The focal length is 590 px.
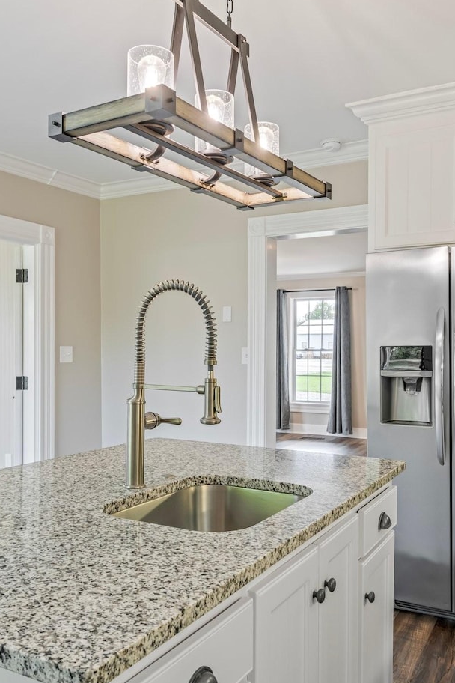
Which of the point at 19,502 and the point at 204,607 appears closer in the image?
the point at 204,607

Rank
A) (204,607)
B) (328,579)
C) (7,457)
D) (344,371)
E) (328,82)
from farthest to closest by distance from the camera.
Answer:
(344,371)
(7,457)
(328,82)
(328,579)
(204,607)

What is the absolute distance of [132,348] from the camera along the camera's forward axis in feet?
15.6

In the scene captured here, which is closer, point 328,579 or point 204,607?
point 204,607

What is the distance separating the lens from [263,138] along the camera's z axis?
1.80 m

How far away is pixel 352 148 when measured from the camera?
12.2 ft

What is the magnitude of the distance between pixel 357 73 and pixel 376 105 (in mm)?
370

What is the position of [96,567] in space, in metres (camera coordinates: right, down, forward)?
(-0.22, 0.39, 1.02)

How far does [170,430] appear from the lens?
4.52 meters

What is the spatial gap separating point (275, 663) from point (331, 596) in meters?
0.35

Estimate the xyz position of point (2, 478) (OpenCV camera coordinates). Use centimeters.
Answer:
(-65, 40, 173)

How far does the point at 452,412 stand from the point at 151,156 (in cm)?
194

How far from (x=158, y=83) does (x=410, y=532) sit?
244cm

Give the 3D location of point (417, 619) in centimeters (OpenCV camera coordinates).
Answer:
(92, 134, 285)

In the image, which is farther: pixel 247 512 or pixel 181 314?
pixel 181 314

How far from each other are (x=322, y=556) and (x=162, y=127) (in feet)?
3.60

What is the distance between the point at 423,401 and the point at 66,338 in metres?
2.76

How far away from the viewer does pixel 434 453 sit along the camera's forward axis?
289 centimetres

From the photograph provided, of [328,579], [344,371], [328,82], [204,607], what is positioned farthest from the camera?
[344,371]

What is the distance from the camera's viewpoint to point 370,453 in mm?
3052

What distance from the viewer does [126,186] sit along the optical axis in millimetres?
4694

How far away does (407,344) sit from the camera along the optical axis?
297cm

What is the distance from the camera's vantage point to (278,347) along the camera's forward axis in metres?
9.39
